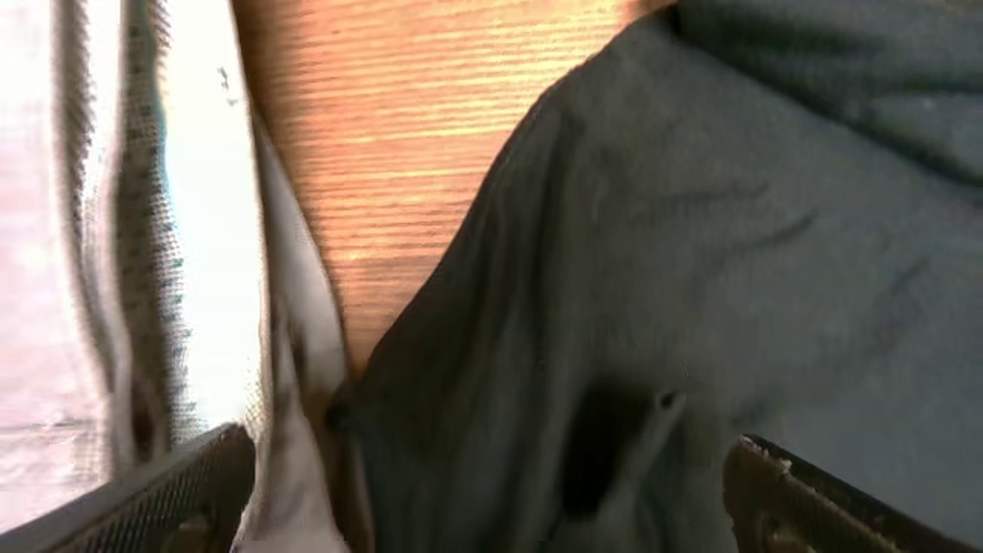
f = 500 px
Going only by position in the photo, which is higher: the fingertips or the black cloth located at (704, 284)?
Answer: the black cloth located at (704, 284)
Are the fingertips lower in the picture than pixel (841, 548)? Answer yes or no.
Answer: no
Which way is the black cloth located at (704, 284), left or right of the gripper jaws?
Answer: right
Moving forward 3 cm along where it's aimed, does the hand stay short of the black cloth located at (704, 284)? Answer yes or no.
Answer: yes
